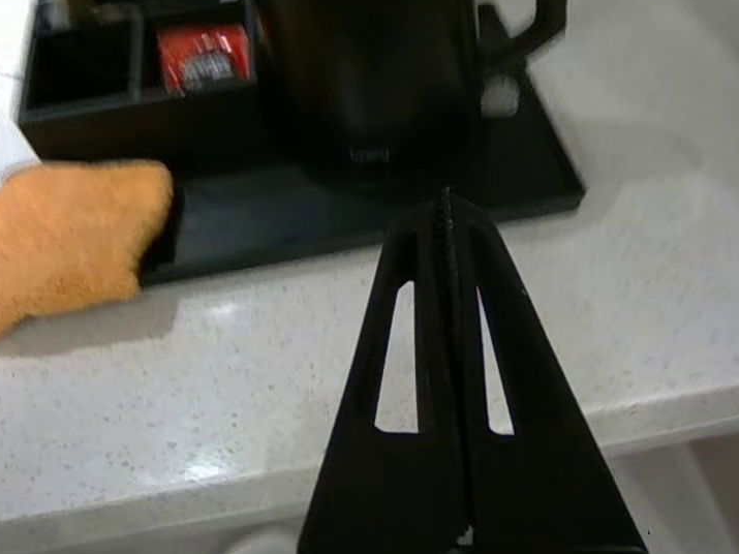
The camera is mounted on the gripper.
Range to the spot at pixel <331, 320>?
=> ~15.0 inches.
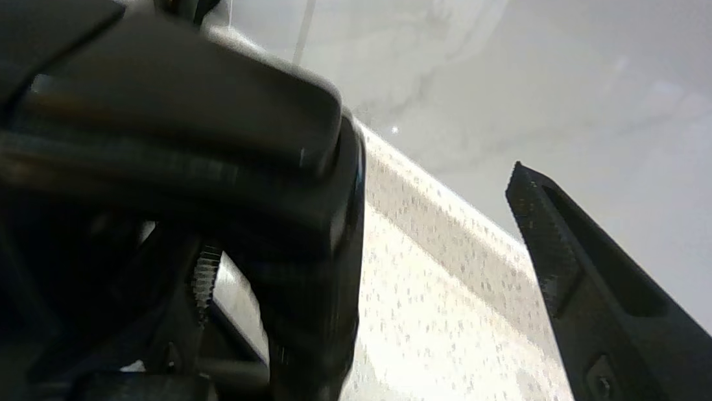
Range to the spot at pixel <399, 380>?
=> ~9.5 inches.
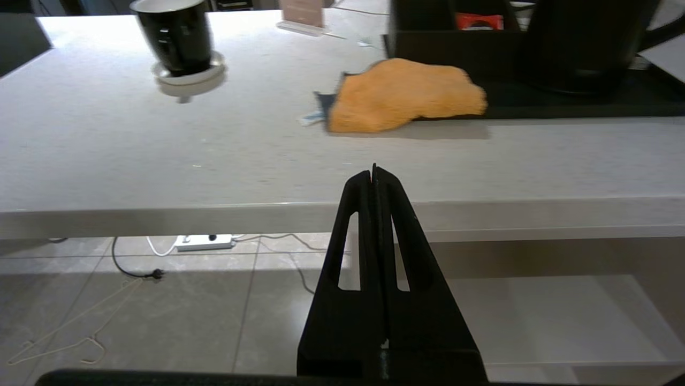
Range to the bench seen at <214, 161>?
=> ~14.2 inches.
